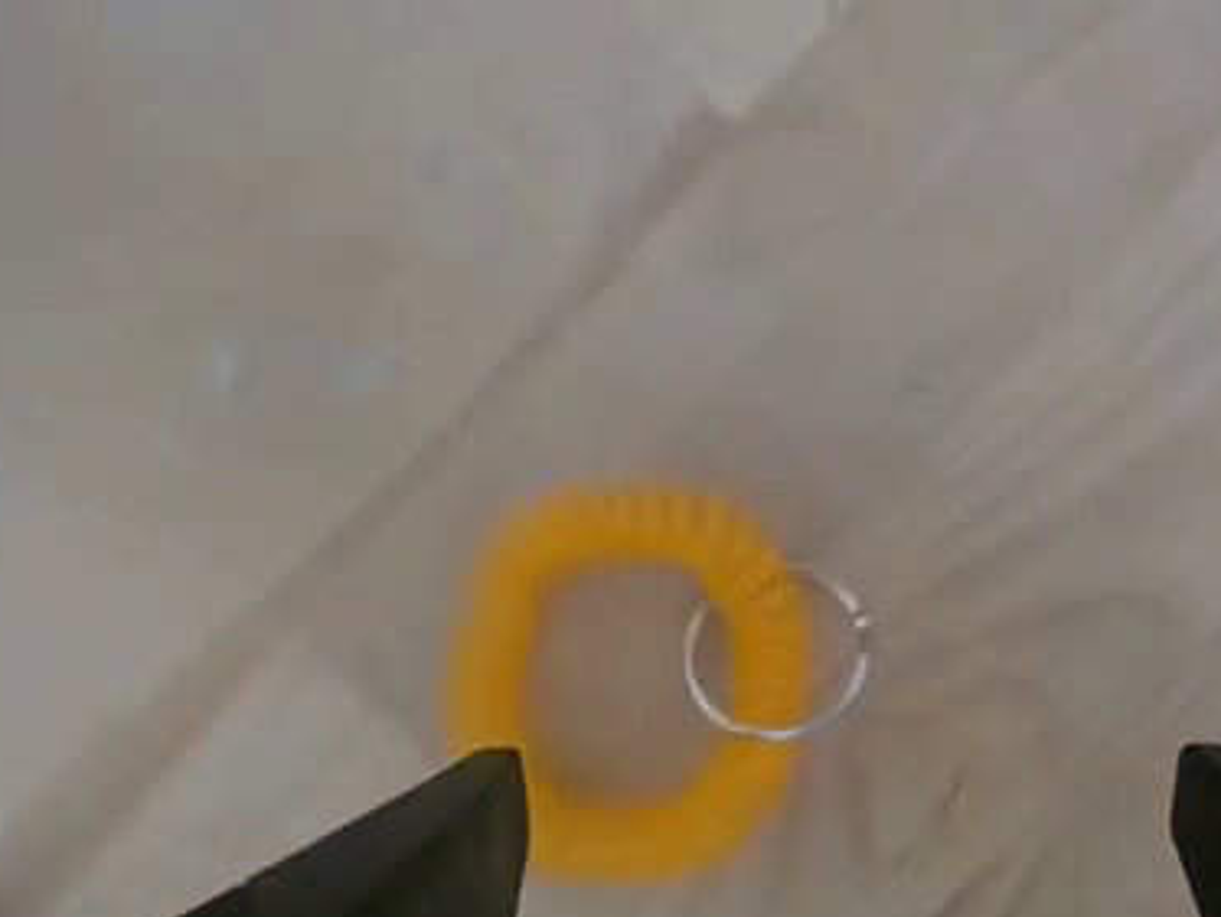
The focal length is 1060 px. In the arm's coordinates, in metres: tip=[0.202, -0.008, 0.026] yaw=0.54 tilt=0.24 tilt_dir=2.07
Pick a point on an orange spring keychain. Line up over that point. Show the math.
Orange spring keychain: at (586, 533)
Spot straight below the gripper: (815, 707)
Gap right in the image: about -0.031 m
Gap up in the image: about 0.024 m
Image right, in the arm's axes = (cos(yaw), sin(yaw)) = (cos(0.54), sin(0.54)) = (0.858, 0.514)
Image up, in the arm's axes = (-sin(yaw), cos(yaw)) = (-0.514, 0.858)
Move = gap right * image right + gap up * image up = -0.031 * (0.858, 0.514) + 0.024 * (-0.514, 0.858) = (-0.039, 0.005) m
Goal = tip + move = (0.202, -0.008) + (-0.039, 0.005) = (0.163, -0.003) m
Distance to move = sqrt((-0.039)^2 + 0.005^2) = 0.039 m
Lined up before moving (within 0.02 m)? 0.039 >= 0.02, so no
